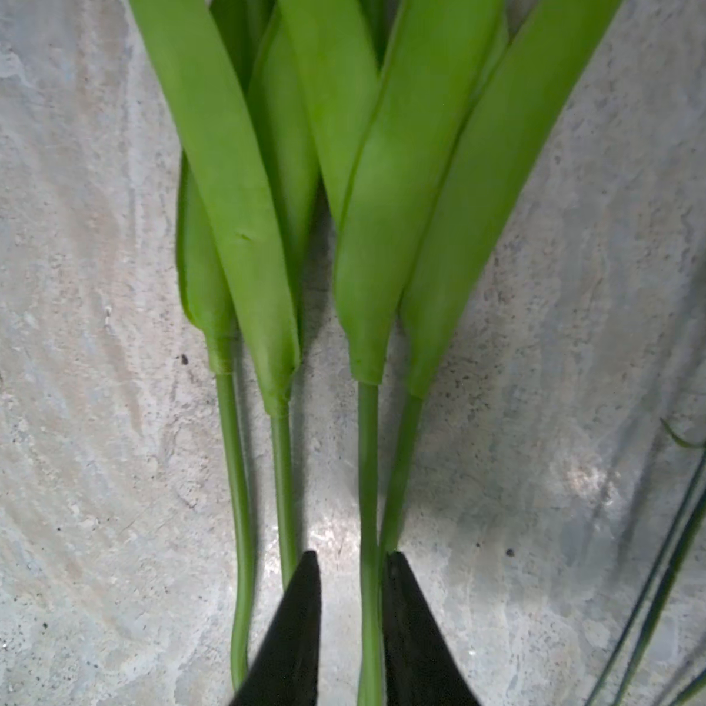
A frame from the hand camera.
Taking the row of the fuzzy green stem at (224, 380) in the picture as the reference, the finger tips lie below it.
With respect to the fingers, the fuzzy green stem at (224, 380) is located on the left.
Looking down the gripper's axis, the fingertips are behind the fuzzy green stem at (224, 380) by 4 centimeters.
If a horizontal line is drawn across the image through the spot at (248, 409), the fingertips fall below it.
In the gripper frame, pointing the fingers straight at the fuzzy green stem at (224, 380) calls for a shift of 4 centimeters left and 3 centimeters up.
